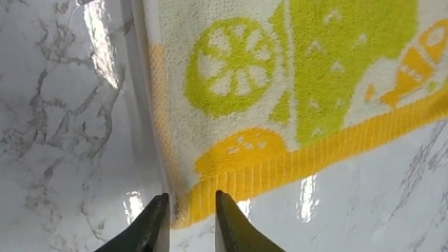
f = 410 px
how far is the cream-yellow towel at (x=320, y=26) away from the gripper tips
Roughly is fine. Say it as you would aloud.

Nine centimetres.

